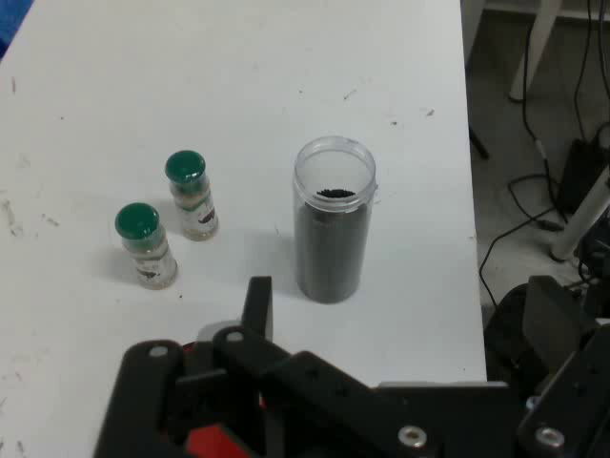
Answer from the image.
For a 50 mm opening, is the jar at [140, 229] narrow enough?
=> Yes
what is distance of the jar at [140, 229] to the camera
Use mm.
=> Estimated at 491 mm.
